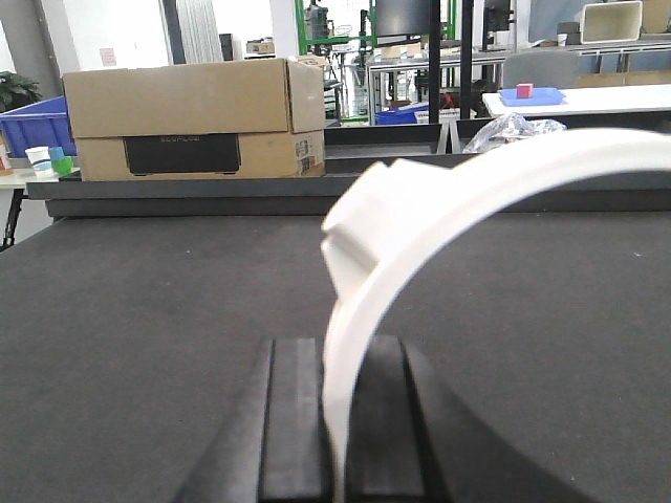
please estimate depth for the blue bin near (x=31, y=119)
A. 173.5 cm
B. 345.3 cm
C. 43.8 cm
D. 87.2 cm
A.
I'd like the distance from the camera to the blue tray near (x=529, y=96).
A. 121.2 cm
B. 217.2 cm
B.
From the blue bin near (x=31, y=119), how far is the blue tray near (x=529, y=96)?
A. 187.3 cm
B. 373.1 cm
A.
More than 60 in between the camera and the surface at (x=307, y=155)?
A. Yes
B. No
B.
